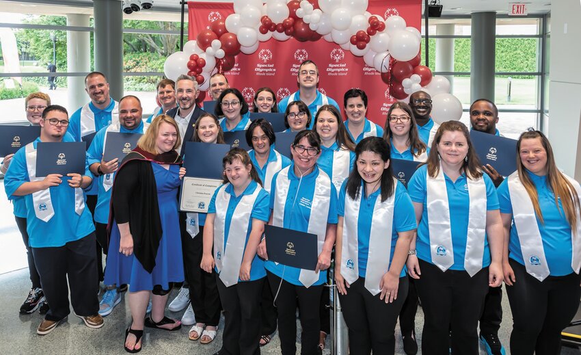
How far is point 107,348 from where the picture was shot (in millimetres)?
3701

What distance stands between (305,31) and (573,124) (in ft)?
10.5

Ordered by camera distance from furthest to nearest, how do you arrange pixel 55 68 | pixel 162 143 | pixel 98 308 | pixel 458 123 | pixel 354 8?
pixel 55 68, pixel 354 8, pixel 98 308, pixel 162 143, pixel 458 123

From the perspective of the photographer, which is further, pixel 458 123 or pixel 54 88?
pixel 54 88

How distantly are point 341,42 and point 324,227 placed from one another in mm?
3182

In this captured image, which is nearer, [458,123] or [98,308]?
[458,123]

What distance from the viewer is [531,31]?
1285 cm

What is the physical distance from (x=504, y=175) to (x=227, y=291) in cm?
189

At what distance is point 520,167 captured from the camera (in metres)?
2.89

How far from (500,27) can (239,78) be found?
8938 mm

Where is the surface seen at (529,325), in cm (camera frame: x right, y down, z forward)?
(134, 83, 288)

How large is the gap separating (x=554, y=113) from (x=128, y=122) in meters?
5.12

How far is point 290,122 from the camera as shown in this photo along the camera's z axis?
3939mm

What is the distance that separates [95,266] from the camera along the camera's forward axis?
3.98 metres

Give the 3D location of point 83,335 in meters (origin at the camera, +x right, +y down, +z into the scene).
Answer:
(-1.57, 1.20, 3.90)

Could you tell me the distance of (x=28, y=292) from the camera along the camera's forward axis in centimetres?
474

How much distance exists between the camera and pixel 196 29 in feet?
22.8

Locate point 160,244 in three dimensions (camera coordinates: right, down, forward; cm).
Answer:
(-91, 47, 362)

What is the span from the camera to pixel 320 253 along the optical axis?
116 inches

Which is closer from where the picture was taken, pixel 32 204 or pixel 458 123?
pixel 458 123

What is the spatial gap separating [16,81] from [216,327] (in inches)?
342

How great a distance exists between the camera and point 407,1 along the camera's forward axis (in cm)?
640

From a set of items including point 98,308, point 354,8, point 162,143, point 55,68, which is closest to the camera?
point 162,143
